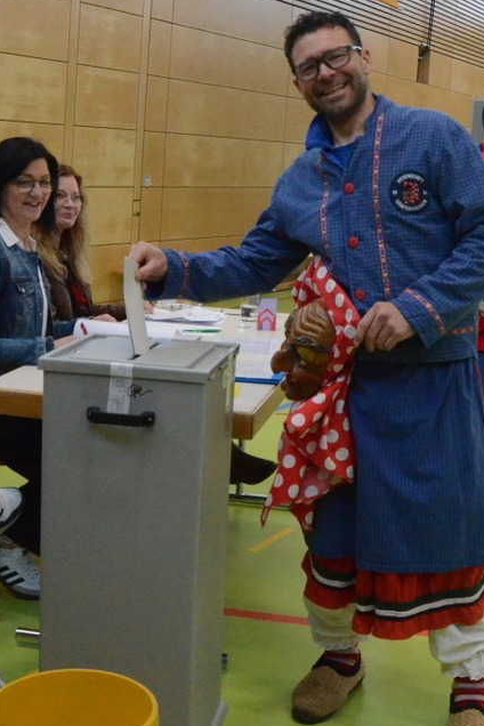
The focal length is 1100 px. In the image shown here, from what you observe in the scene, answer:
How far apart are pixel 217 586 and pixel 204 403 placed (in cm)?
50

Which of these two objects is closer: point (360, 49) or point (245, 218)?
point (360, 49)

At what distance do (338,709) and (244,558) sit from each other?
111cm

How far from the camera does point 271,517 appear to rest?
13.9 feet

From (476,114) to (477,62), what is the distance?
534cm

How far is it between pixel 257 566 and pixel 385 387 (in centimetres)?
145

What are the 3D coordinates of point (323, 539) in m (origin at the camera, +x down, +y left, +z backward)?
(0.40, -0.19, -2.49)

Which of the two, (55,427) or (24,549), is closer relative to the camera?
(55,427)

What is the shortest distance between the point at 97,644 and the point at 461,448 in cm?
88

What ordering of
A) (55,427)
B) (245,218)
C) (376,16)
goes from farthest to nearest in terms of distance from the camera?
(376,16), (245,218), (55,427)

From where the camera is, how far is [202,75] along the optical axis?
9463 millimetres

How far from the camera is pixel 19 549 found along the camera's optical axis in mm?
3345

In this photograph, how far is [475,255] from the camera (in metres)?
2.29

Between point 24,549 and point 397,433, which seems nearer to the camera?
point 397,433

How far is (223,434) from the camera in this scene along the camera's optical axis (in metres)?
2.34

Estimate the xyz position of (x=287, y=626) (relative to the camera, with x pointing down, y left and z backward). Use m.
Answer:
(0.77, -0.13, -3.18)

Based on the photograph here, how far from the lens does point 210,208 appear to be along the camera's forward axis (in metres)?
9.87

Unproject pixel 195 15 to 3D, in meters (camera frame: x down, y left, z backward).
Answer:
(-2.87, 0.38, -9.27)

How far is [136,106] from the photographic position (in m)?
8.65

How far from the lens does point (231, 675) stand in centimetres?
283

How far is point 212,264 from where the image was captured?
2.61 meters

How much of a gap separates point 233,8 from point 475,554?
8168 millimetres

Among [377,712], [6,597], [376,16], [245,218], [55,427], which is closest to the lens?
[55,427]
